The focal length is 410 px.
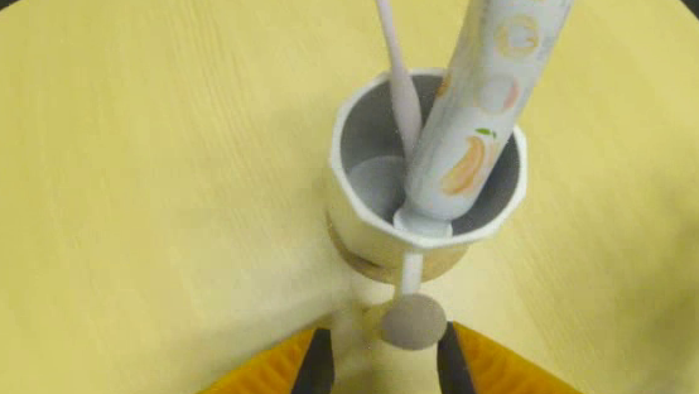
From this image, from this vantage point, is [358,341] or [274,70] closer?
[358,341]

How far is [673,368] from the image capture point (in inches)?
8.47

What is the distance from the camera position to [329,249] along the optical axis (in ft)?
0.851

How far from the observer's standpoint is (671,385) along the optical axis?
0.689 ft

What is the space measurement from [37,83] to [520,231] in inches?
17.54

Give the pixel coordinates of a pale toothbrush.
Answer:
(384, 19)

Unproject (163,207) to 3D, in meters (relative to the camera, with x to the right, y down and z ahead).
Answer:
(-0.132, 0.011, 0.266)

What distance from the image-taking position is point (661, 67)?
285 mm

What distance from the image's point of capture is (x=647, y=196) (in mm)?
255

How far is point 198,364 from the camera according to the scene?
234 mm

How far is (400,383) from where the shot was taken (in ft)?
0.775

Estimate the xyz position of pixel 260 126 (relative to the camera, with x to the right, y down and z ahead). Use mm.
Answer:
(-66, -57, 286)

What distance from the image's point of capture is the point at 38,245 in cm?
24.7

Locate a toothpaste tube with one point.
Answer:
(509, 33)

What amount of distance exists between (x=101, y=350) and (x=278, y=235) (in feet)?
0.541

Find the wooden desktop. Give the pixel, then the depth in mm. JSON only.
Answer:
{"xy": [93, 210], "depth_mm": 260}

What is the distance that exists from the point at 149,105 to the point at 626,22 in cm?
45.8

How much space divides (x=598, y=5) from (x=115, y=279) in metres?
0.512

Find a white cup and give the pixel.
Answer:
[374, 216]

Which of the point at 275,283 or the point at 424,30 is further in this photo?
the point at 424,30
